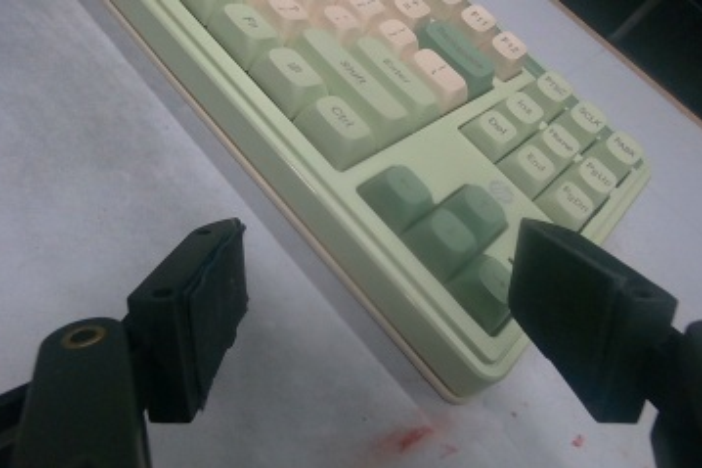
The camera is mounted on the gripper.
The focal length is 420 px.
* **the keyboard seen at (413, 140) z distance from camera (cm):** 14.6
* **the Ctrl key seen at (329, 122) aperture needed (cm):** 2.2
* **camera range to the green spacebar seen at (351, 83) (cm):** 13.9
